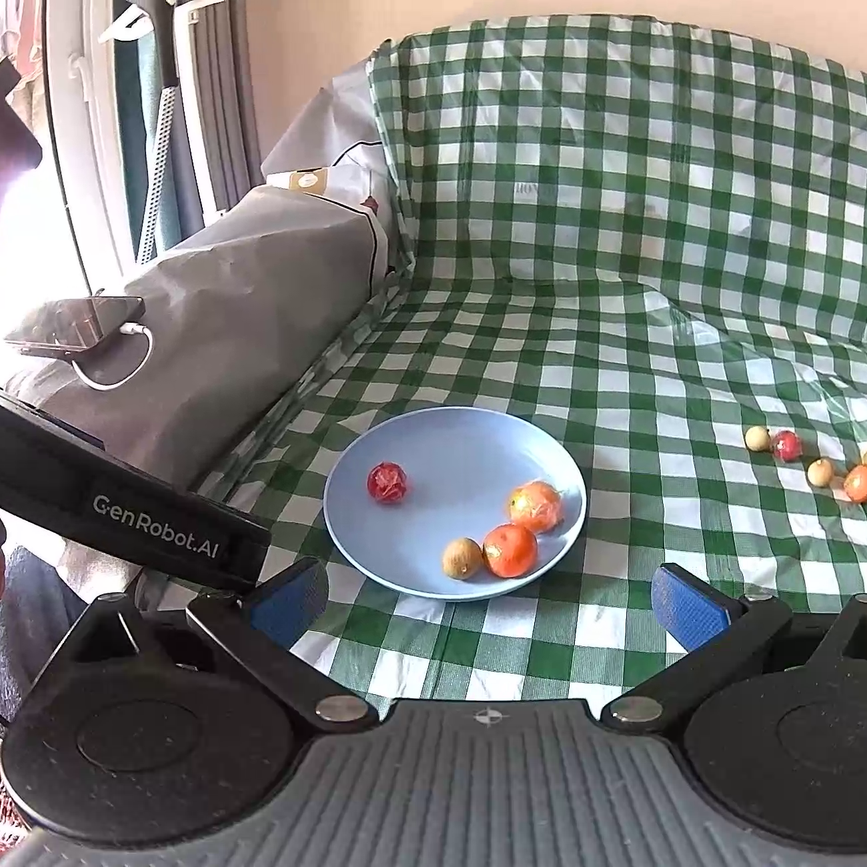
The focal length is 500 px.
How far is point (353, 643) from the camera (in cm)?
29.7
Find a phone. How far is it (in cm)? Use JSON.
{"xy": [73, 321], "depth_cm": 29.4}
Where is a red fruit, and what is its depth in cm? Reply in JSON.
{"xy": [388, 481], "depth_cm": 37.3}
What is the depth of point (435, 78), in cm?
58.7
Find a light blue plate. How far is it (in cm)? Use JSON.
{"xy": [457, 441], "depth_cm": 43.6}
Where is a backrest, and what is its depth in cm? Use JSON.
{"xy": [697, 167], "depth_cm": 55.6}
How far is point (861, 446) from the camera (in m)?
0.436
